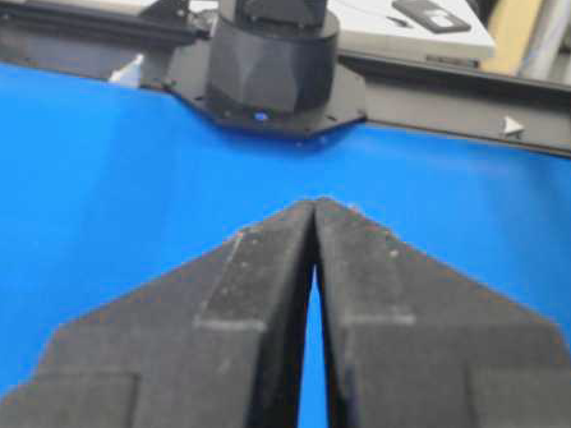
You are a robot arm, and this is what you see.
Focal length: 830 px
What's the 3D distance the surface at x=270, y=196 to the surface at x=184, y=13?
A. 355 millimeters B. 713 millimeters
A. 355 millimeters
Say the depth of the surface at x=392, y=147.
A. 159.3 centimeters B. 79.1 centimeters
B. 79.1 centimeters
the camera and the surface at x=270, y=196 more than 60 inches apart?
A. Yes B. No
B. No
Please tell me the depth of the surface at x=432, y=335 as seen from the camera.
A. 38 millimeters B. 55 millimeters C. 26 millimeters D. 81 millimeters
D. 81 millimeters
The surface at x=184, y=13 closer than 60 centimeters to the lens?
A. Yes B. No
B. No
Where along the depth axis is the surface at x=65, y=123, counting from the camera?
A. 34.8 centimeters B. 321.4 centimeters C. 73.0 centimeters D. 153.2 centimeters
C. 73.0 centimeters
